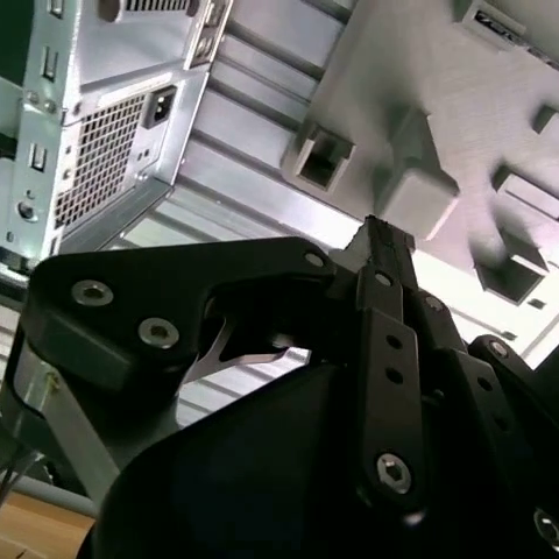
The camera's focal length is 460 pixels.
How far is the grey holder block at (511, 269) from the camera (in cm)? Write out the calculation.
Real size ~ 4.6 cm
Edge pixels: (494, 294), (529, 245)
Size in pixels = sqrt((529 - 494)**2 + (294 - 245)**2) = 60 px
Depth = focal length * real size / size in pixels = 460 * 4.6 / 60 = 35.3 cm
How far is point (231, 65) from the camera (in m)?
0.316
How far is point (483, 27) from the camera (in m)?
0.266
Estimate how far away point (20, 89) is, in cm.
17.9
